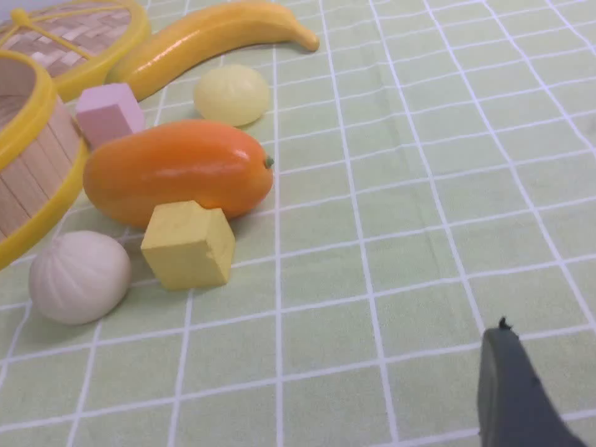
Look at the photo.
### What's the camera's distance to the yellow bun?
About 43.1 cm from the camera.

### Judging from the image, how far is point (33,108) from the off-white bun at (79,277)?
Somewhere around 14.7 cm.

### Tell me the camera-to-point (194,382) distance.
Roughly 28.0 cm.

